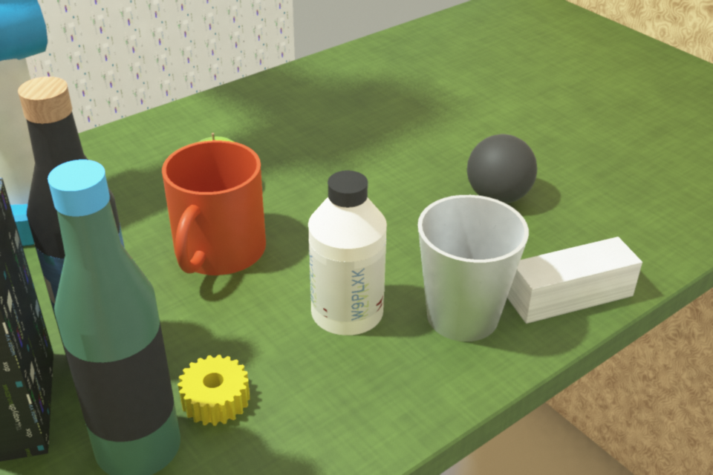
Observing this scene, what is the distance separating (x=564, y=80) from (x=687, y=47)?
18.7cm

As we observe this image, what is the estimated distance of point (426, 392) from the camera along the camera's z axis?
2.180ft

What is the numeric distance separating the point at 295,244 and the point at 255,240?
0.156 ft

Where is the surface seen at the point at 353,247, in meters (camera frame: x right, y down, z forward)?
(-0.002, 0.007, 0.655)

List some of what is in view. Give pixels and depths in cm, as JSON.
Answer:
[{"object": "ball", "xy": [502, 168], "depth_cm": 80.9}, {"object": "mug", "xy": [216, 215], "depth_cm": 72.8}]

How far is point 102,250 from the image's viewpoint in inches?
19.61

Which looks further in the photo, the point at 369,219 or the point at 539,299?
the point at 539,299

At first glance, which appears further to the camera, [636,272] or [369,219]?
[636,272]

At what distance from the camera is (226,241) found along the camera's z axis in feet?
2.452

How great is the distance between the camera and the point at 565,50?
1114 millimetres

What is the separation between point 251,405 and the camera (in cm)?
65.3

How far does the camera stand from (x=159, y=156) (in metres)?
0.915

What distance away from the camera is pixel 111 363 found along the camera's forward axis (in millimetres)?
530

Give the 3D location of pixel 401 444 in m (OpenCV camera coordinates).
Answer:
(0.032, 0.148, 0.626)

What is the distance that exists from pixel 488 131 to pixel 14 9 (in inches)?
19.56

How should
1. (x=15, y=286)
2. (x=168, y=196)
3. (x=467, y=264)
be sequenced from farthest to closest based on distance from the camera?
(x=168, y=196) > (x=467, y=264) > (x=15, y=286)

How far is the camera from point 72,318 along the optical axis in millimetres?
514

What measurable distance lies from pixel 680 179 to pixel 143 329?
59.3 cm
